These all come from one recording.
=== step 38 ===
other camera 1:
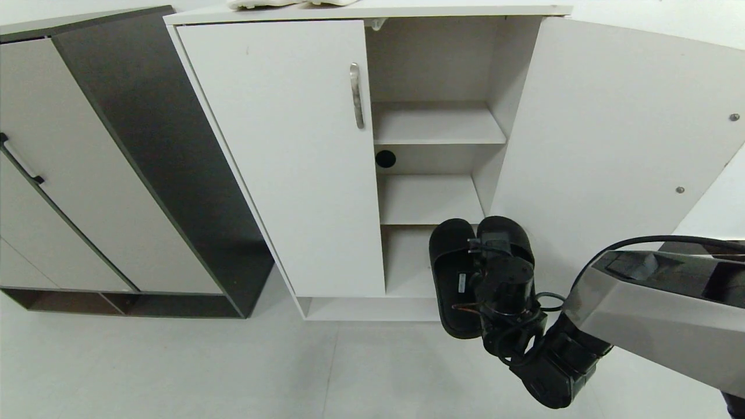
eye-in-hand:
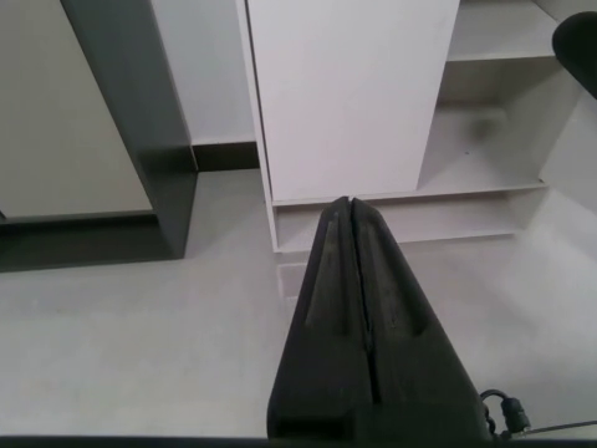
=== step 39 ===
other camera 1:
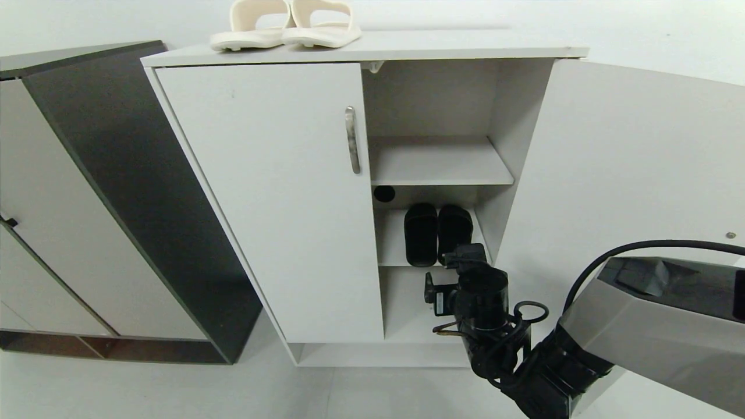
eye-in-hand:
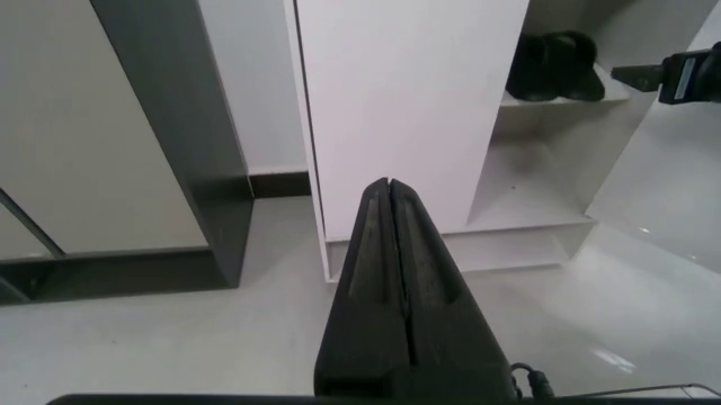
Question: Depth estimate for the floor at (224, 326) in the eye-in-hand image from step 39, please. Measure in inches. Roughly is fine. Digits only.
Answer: 24

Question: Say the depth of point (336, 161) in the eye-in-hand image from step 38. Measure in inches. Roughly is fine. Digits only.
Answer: 23

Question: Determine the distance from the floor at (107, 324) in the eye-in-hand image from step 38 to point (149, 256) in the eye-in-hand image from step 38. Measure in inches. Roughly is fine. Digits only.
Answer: 5

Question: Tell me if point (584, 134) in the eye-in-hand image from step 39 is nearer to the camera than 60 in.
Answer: Yes

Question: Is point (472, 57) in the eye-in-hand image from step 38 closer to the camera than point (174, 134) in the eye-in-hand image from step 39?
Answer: No

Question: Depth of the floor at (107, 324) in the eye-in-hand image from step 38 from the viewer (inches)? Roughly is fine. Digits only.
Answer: 25

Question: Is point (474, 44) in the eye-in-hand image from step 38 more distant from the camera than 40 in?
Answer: No

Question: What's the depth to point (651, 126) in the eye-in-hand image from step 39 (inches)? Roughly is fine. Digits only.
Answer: 19

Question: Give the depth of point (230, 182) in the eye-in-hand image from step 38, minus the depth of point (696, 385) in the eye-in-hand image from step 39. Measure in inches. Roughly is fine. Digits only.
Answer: 13

